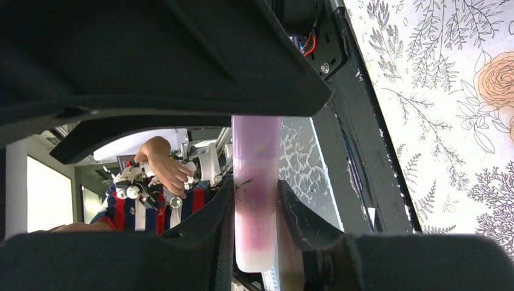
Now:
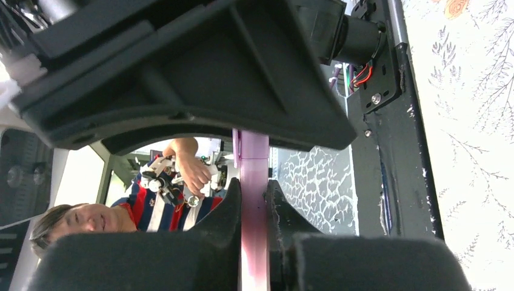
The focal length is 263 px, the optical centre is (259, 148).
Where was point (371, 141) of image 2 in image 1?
[328, 110]
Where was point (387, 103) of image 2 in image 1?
[336, 71]
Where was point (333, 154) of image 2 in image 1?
[296, 128]
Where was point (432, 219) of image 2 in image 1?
[395, 175]
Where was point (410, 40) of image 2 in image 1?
[346, 4]
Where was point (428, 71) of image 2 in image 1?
[368, 33]
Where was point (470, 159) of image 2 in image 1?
[418, 113]
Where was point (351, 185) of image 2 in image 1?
[319, 155]
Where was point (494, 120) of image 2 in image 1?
[432, 74]
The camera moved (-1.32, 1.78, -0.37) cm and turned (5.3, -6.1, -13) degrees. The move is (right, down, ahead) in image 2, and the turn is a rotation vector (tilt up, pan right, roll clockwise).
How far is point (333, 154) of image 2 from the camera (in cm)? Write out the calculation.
In image 1: (296, 128)
Lens distortion: small
Without the rotation = (296, 128) rotated by (-5.3, 6.1, 13) degrees = (326, 164)
Parallax in y = 164 - 154 = 10 px
Pixels from centre = 164 - 148 = 16 px
Depth = (focal length * move down - pixels from centre * move ahead) / parallax = (263 * 1.78 - 16 * (-0.37)) / 10 = (468.14 - (-5.92)) / 10 = 474.06 / 10 = 47.4 cm
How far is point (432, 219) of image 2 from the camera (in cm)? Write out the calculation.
In image 1: (395, 175)
Lens distortion: small
Without the rotation = (395, 175) rotated by (-5.3, 6.1, 13) degrees = (422, 238)
Parallax in y = 238 - 219 = 19 px
Pixels from centre = 238 - 148 = 90 px
Depth = (focal length * move down - pixels from centre * move ahead) / parallax = (263 * 1.78 - 90 * (-0.37)) / 19 = (468.14 - (-33.3)) / 19 = 501.44 / 19 = 26.4 cm
